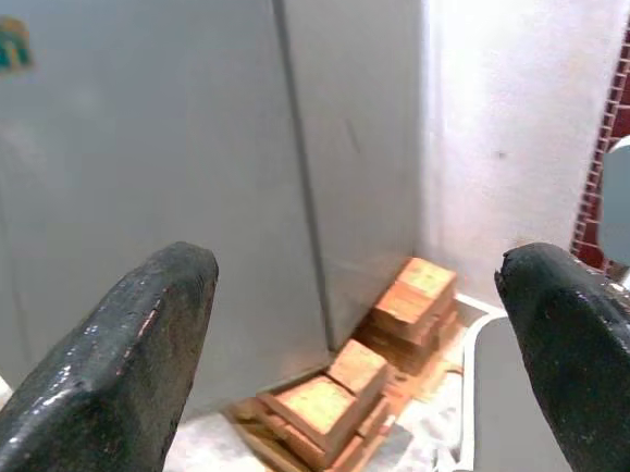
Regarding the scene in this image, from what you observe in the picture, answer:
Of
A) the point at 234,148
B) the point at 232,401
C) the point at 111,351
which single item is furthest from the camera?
the point at 232,401

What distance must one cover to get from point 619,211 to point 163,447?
58.8 cm

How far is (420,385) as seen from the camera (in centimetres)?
92.4

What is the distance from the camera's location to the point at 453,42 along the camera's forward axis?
0.753 m

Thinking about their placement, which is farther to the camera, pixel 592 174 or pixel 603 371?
pixel 592 174

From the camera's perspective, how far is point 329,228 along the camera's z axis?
685 millimetres

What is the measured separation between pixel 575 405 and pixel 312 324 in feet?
2.204

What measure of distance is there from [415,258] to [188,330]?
37.44 inches

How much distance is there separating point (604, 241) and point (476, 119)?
0.336m

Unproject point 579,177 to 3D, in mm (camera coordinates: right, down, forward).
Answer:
(435, -96, 713)

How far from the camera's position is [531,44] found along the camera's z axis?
2.189ft

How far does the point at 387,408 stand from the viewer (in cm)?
86.0

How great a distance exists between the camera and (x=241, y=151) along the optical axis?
0.522m

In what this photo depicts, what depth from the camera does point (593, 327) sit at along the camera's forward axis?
6.8 centimetres

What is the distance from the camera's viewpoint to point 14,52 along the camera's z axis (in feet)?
1.257

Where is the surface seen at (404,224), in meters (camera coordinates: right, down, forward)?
(0.186, -0.024, 0.921)

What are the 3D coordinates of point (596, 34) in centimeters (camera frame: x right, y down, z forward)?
(39.0, -27.9, 59.9)

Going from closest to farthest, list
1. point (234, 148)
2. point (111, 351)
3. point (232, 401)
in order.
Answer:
point (111, 351), point (234, 148), point (232, 401)

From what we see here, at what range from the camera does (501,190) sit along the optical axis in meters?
0.826

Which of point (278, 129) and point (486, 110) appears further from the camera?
point (486, 110)

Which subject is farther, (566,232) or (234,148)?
(566,232)

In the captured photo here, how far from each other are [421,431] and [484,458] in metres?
0.483

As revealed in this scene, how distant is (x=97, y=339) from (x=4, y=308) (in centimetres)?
52.0
